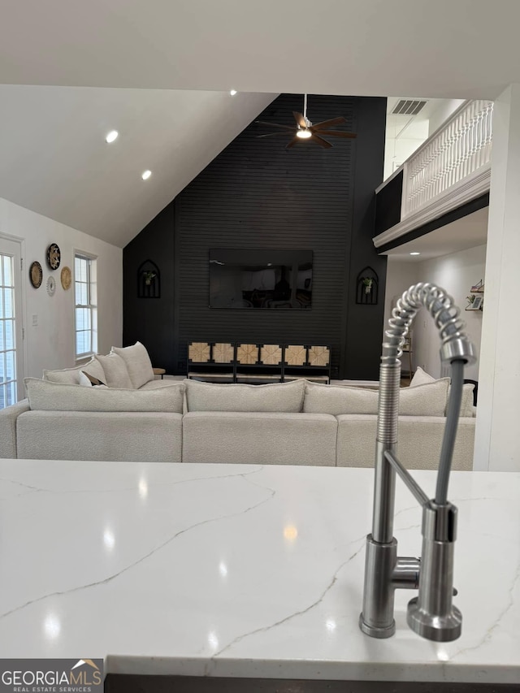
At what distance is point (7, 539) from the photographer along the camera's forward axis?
0.94m

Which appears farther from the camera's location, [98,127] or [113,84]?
[98,127]

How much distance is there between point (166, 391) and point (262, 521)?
6.09 feet

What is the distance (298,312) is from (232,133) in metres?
3.07

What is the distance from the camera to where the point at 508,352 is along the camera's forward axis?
7.25 feet

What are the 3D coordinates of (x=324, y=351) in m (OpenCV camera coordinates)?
(1.07, 0.08, 8.16)

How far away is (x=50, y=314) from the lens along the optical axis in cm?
558

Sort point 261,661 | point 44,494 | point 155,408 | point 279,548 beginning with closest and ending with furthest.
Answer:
point 261,661, point 279,548, point 44,494, point 155,408

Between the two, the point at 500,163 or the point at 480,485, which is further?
the point at 500,163

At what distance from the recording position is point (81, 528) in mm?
991

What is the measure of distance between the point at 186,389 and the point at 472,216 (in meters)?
3.51

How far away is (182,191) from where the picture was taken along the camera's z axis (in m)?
8.27

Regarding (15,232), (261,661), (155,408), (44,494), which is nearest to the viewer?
(261,661)

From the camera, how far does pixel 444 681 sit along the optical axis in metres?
0.68

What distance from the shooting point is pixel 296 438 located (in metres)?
2.77

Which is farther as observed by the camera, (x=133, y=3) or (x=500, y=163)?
(x=500, y=163)

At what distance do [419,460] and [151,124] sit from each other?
15.3 ft

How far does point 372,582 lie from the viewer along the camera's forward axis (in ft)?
2.29

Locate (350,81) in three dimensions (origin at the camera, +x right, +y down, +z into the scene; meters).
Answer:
(0.39, -1.15, 2.15)

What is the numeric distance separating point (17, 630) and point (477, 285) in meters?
7.06

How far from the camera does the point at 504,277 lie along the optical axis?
2191 millimetres

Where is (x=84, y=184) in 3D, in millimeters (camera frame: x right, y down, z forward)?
(-1978, -1826, 5574)

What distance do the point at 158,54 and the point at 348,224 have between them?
6693mm
